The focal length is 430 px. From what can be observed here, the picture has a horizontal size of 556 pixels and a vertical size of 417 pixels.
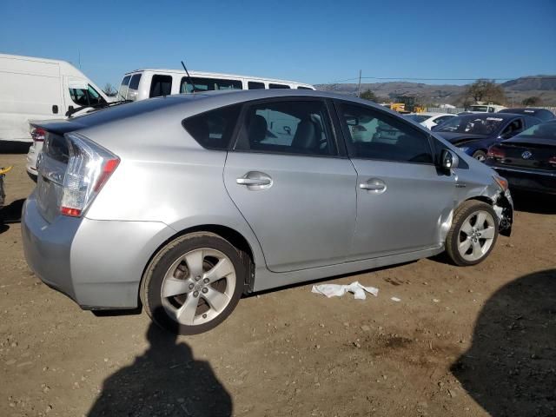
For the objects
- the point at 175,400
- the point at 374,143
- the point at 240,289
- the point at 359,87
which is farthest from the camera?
the point at 359,87

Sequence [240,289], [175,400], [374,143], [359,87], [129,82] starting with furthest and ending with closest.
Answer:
[359,87] > [129,82] > [374,143] > [240,289] > [175,400]

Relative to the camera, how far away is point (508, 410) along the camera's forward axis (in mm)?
2301

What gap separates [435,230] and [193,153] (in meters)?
2.36

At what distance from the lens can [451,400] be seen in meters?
2.38

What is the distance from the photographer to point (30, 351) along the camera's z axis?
2639 mm

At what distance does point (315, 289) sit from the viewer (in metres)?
3.64

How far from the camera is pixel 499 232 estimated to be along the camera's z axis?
515 cm

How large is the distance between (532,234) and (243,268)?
172 inches

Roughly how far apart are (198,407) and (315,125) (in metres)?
2.04

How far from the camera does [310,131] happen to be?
10.5 ft

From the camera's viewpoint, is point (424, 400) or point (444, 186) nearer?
point (424, 400)

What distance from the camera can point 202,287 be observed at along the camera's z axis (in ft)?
9.23

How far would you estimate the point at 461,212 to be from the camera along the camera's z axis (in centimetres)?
403

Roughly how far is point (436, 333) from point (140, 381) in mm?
2011

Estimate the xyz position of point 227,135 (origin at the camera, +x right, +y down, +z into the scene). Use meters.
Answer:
(-0.33, -0.47, 2.82)

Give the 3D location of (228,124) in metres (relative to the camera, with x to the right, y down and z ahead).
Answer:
(-0.33, -0.55, 2.85)

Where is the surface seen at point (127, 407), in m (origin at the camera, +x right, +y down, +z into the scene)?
(-0.77, 1.02, 2.22)

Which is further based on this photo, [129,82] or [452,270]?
[129,82]

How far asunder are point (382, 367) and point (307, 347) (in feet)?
1.59

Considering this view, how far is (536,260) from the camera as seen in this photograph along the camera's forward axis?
15.2ft

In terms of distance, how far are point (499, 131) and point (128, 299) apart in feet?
31.0

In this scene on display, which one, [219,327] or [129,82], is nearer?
[219,327]
